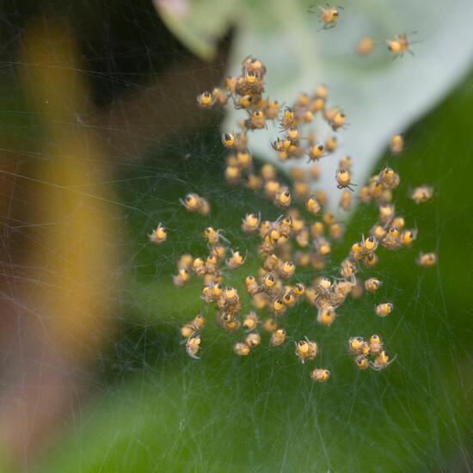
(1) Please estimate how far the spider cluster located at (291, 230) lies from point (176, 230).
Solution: Looks like 0.010m.
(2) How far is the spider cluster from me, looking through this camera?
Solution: Roughly 0.075m.
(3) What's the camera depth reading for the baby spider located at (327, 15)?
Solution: 0.078m.
